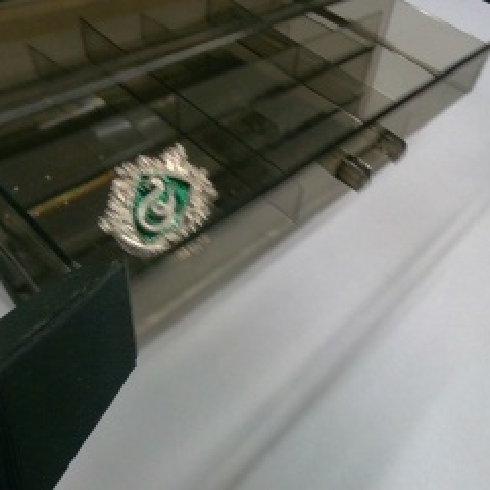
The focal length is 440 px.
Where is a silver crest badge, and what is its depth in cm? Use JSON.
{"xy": [164, 192], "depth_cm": 14.6}
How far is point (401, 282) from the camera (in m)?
0.247
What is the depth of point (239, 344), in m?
0.209
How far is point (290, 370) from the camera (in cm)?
20.5
